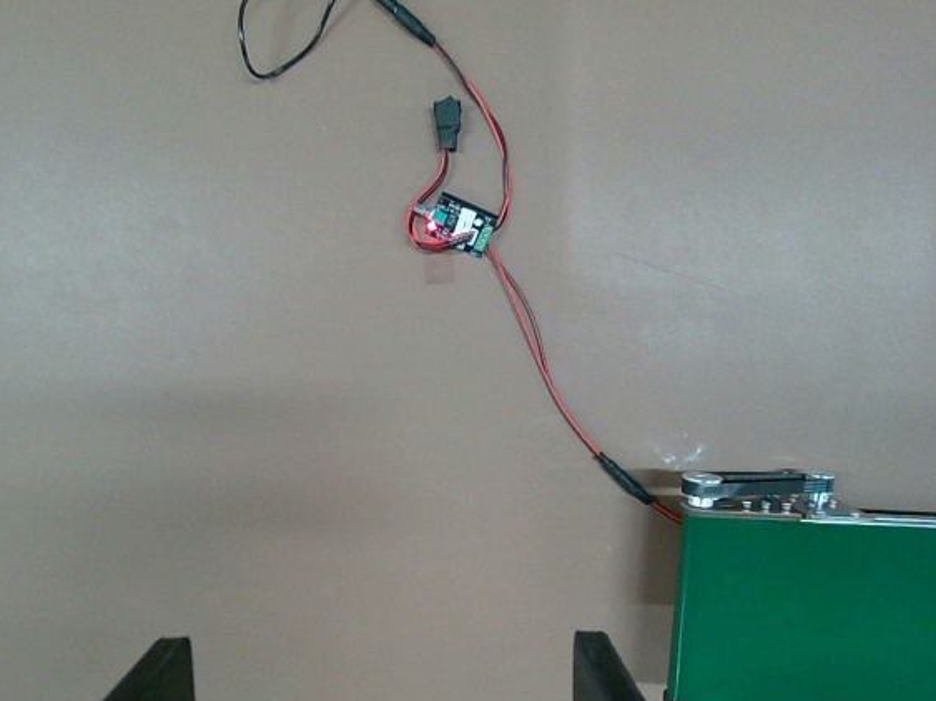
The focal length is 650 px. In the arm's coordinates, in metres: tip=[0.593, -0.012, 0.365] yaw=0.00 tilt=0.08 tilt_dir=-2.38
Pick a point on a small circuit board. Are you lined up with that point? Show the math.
Small circuit board: at (453, 216)
Spot straight below the gripper: (442, 416)
Gap right in the picture ≈ 0.011 m
Gap up in the picture ≈ 0.158 m
Picture right, in the arm's axes = (cos(yaw), sin(yaw)) = (cos(0.00), sin(0.00)) = (1.000, 0.000)
Picture up, in the arm's axes = (-sin(yaw), cos(yaw)) = (0.000, 1.000)
Move = gap right × picture right + gap up × picture up = 0.011 × (1.000, 0.000) + 0.158 × (0.000, 1.000) = (0.011, 0.158) m
Goal = tip + move = (0.593, -0.012) + (0.011, 0.158) = (0.604, 0.146) m
Distance to move = √(0.011² + 0.158²) = 0.158 m
Lined up (within 0.02 m)? 0.158 ≥ 0.02, so no
